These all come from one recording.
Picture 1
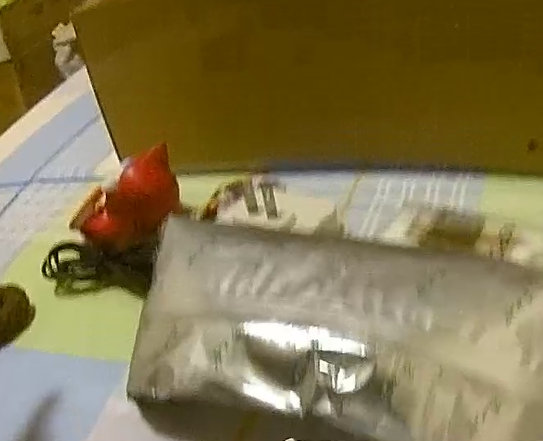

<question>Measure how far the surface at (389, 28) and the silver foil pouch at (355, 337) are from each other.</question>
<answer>19.3 centimeters</answer>
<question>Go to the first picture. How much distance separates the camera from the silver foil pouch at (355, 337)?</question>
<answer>19.4 centimeters</answer>
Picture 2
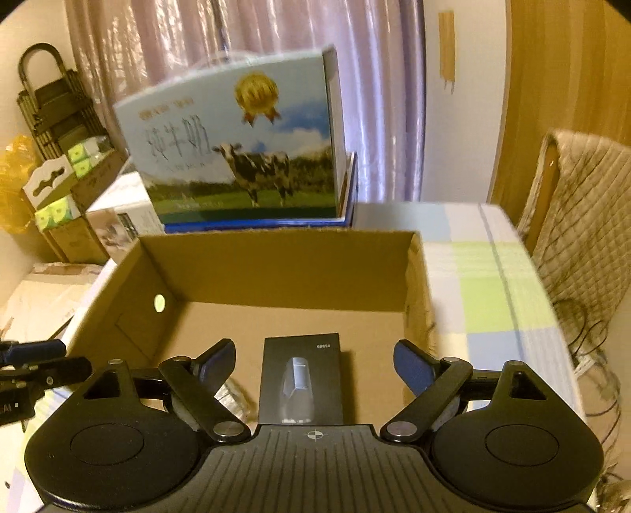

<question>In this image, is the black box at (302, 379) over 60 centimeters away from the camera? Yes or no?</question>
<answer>no</answer>
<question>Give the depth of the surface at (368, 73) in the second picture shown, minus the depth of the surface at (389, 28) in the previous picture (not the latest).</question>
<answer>69.8 centimeters</answer>
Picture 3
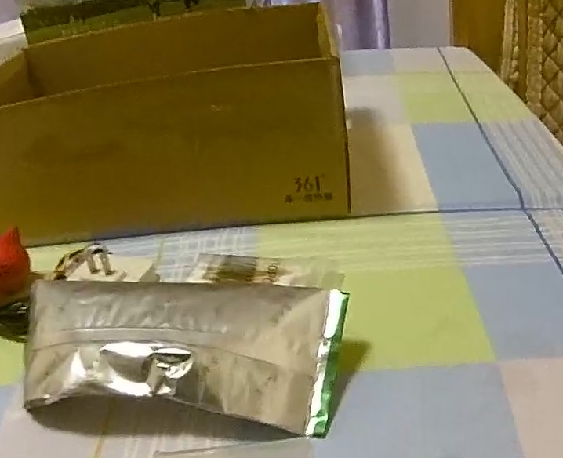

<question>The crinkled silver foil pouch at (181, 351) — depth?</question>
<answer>28.9 centimeters</answer>
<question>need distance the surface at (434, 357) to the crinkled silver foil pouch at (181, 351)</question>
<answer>14.7 centimeters</answer>
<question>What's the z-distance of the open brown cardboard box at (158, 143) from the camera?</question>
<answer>43.5 centimeters</answer>
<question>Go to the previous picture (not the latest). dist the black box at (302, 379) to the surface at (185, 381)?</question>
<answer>20.1 centimeters</answer>
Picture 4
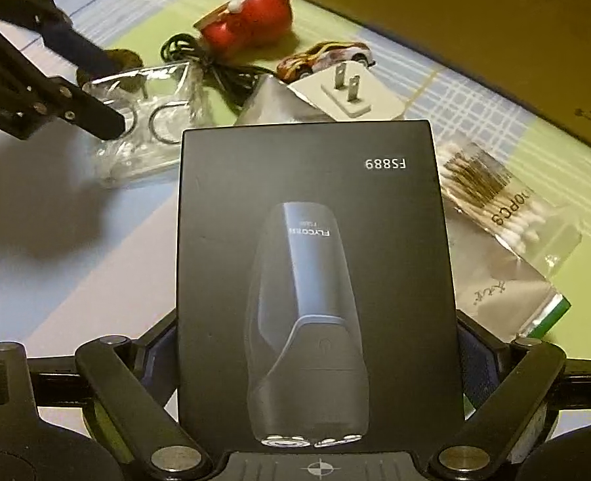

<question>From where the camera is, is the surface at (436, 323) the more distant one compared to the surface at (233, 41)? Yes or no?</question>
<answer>no</answer>
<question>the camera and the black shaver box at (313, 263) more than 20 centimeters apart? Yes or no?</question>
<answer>no</answer>
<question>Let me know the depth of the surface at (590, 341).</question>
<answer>22.6 centimeters</answer>
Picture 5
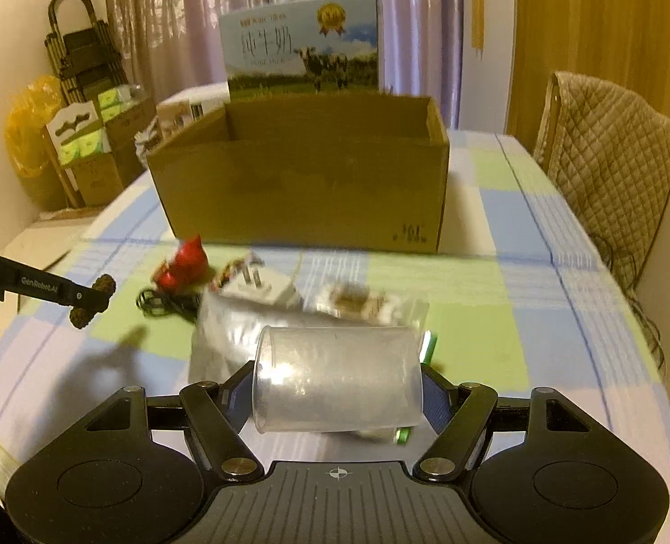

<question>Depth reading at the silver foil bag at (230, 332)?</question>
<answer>23.7 centimeters</answer>
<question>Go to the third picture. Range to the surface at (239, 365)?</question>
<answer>29.0 centimeters</answer>
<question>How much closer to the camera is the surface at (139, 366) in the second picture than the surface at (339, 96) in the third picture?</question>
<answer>9.4 centimeters</answer>
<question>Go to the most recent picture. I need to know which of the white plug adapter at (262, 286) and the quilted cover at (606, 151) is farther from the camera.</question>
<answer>the quilted cover</answer>
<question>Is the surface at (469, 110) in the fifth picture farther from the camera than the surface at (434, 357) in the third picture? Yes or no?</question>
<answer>yes</answer>
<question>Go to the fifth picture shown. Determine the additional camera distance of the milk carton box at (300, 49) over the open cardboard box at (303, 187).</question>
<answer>13.9 centimeters</answer>
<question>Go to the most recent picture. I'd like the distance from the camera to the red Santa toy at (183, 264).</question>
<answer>33.3 centimeters</answer>
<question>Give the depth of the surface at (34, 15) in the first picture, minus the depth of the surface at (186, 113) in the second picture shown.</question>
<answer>100.3 centimeters</answer>
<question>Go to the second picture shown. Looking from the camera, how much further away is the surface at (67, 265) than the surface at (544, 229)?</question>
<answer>59.5 centimeters</answer>
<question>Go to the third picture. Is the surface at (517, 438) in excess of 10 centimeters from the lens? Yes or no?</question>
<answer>yes</answer>
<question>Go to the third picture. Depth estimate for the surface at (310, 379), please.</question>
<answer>29.7 centimeters</answer>
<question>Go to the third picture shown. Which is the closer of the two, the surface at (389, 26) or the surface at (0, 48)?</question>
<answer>the surface at (0, 48)</answer>
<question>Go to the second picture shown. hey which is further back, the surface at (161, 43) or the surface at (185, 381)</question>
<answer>the surface at (161, 43)</answer>
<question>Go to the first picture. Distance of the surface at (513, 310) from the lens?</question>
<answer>19.3 centimeters</answer>
